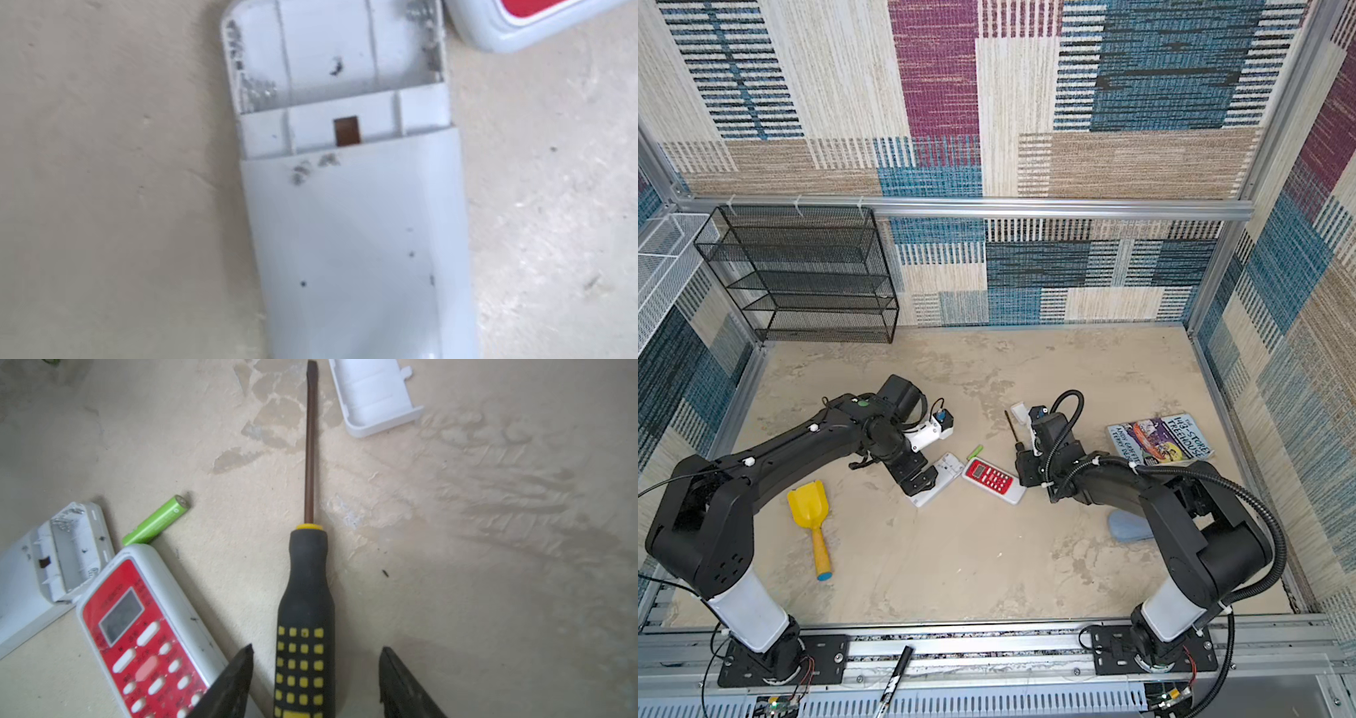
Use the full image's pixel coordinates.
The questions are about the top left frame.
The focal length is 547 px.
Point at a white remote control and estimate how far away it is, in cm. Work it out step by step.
Position in the image: (355, 277)
Edges: (255, 256), (468, 224)
Span in pixels = √((468 - 255)² + (256 - 224)²) = 215 px
Real span ≈ 5.3 cm
Depth = focal length · real span / span in pixels = 547 · 5.3 / 215 = 13.5 cm
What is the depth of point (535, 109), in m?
0.145
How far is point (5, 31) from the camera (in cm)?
14.0
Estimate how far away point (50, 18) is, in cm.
14.0
